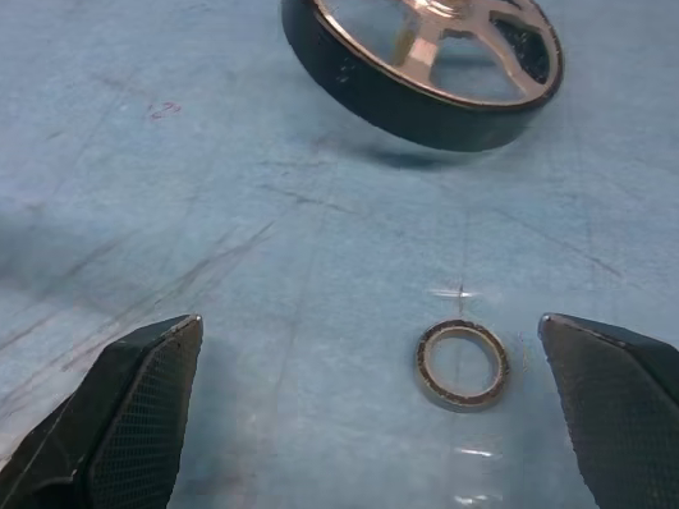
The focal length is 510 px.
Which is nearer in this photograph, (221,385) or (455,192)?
(221,385)

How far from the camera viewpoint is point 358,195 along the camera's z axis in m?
0.14

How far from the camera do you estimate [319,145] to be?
152mm

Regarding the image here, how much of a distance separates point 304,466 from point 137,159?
0.09 m

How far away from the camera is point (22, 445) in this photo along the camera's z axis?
0.06m

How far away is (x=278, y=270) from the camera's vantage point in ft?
0.42

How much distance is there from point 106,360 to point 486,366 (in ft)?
0.29

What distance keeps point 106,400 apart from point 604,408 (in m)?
0.08

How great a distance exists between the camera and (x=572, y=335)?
95 millimetres

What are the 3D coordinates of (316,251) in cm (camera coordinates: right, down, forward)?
(-0.6, -0.1, 13.4)

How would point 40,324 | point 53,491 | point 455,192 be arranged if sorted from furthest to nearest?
point 455,192 > point 40,324 > point 53,491

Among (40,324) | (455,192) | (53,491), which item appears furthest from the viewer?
(455,192)

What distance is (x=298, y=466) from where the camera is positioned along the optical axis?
10.6cm

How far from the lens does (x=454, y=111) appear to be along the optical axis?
135 millimetres

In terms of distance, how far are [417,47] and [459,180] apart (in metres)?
0.04

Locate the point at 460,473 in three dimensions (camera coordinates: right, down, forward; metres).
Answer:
(0.026, 0.048, 0.109)

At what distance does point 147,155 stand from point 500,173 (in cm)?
10.5

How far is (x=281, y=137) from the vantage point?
15.2 cm

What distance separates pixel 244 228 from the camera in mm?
133

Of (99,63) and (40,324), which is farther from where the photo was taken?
(99,63)

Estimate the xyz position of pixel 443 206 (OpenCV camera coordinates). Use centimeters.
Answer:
(2.9, -1.4, 14.6)

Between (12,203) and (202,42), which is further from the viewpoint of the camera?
(202,42)

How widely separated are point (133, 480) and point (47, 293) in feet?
0.22
